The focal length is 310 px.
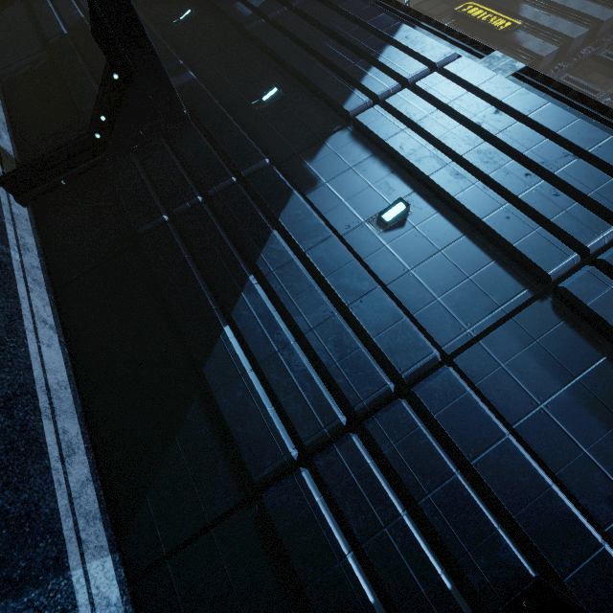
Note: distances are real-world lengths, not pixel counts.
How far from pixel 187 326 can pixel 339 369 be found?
303 centimetres

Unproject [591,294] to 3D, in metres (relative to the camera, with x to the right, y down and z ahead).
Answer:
(4.75, -0.20, 5.11)

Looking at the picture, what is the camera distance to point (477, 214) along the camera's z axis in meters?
6.05

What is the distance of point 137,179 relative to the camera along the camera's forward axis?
25.9 ft

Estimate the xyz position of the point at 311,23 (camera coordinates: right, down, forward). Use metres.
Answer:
(0.17, -9.29, 10.06)

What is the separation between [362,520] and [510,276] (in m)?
4.83

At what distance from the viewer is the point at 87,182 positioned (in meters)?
8.45

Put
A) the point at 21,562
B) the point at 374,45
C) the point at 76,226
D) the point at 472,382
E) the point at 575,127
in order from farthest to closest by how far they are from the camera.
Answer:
the point at 374,45
the point at 76,226
the point at 575,127
the point at 472,382
the point at 21,562

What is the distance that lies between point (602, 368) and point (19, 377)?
30.4 ft

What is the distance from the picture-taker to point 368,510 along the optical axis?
430 centimetres

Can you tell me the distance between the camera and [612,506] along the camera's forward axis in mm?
4125

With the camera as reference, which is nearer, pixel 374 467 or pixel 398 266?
pixel 374 467

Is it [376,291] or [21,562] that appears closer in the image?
[21,562]

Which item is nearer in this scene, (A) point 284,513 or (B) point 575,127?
(A) point 284,513

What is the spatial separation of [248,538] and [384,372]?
327 cm

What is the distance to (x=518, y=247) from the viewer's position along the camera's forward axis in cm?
564

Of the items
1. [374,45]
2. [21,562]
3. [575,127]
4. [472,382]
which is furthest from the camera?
[374,45]

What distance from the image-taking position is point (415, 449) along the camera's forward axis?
4531 mm

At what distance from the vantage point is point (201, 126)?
8.55m

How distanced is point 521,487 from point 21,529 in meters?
6.40

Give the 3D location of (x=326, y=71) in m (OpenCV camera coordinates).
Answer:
(0.56, -6.66, 8.68)

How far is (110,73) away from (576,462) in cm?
1166

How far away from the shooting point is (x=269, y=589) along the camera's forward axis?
4.27 meters
